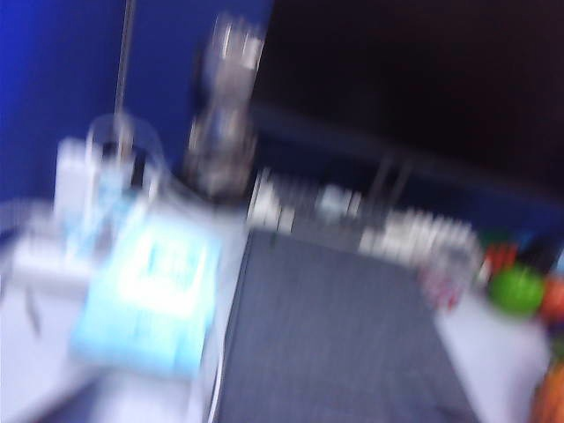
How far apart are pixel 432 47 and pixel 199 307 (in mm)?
485

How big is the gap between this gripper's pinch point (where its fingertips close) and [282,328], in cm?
37.1

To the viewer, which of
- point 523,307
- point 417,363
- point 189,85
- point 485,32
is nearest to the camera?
point 417,363

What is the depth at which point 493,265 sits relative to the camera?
740 mm

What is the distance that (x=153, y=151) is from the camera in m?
0.790

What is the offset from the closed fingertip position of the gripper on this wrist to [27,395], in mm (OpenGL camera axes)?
(-206, -112, -233)

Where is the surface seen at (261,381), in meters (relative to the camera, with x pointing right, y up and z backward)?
(-0.027, -0.159, -0.378)

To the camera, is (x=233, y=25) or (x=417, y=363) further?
(x=233, y=25)

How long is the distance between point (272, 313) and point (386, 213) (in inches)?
15.16

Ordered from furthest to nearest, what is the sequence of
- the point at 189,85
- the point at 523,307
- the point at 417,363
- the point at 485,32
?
1. the point at 189,85
2. the point at 523,307
3. the point at 485,32
4. the point at 417,363

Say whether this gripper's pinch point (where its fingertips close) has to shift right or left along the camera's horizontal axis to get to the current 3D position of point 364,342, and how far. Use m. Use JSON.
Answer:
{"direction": "right", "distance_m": 0.098}

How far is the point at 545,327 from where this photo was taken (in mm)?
676

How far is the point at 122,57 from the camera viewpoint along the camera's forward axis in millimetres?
707

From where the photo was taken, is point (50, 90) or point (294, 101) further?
point (294, 101)

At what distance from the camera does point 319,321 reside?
0.486 m

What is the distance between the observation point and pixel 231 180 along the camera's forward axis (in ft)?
2.283

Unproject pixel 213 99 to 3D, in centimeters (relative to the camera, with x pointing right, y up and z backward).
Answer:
(-12.3, 18.4, -64.8)

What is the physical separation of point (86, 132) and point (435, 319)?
590mm

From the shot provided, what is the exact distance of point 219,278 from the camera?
53.8cm

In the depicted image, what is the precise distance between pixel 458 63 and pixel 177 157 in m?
0.526

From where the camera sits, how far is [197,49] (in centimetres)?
71.6

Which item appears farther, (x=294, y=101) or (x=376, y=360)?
(x=294, y=101)

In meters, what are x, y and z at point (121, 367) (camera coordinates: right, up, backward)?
(-0.158, -0.145, -0.378)

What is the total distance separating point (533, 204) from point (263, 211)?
0.590 metres

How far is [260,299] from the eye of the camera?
1.601 ft

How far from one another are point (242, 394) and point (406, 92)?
48.3 centimetres

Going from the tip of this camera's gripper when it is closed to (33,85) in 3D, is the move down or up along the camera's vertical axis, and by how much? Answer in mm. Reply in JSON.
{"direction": "up", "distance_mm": 176}
